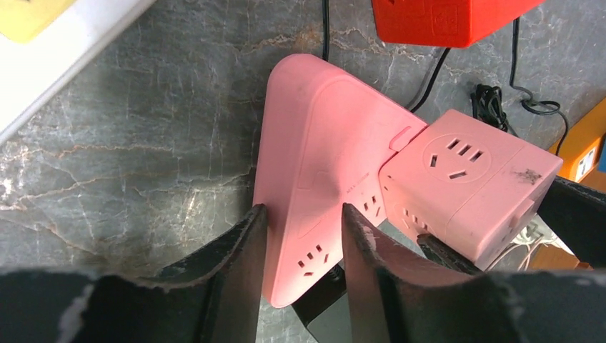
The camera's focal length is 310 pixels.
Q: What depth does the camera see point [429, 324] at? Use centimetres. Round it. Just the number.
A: 5
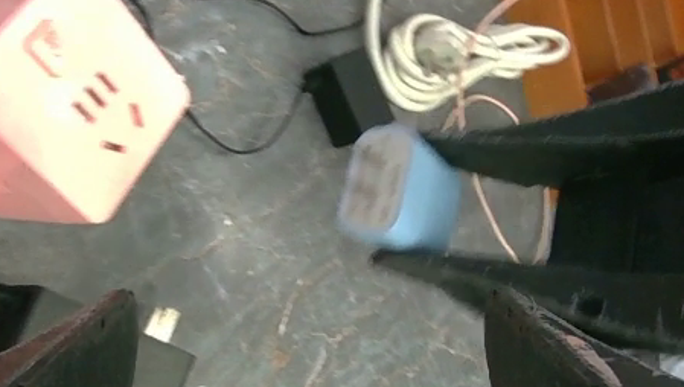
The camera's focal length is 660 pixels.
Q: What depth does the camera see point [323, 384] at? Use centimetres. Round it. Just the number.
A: 36
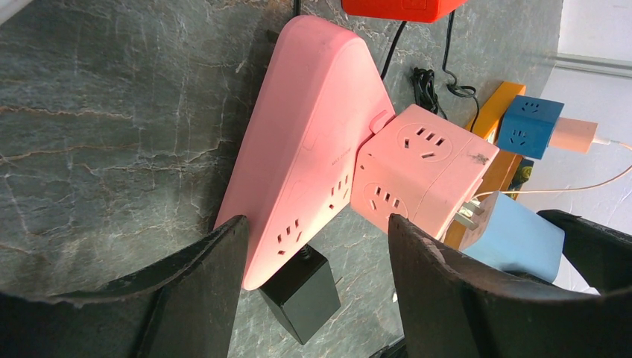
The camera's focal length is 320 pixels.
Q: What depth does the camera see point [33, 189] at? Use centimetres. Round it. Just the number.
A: 11
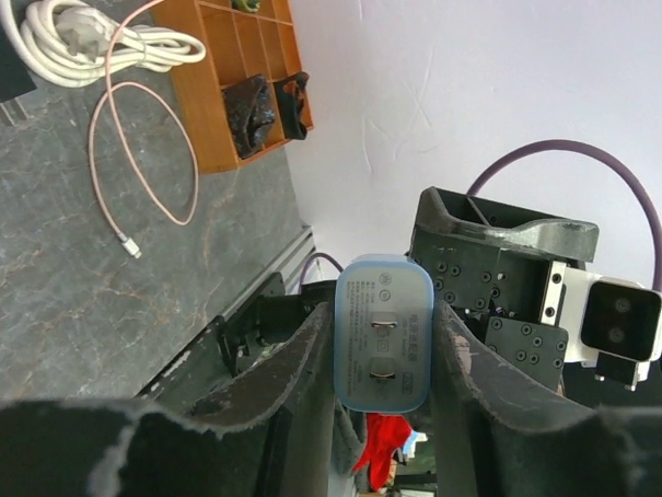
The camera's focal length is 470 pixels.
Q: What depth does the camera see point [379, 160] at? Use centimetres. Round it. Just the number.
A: 85
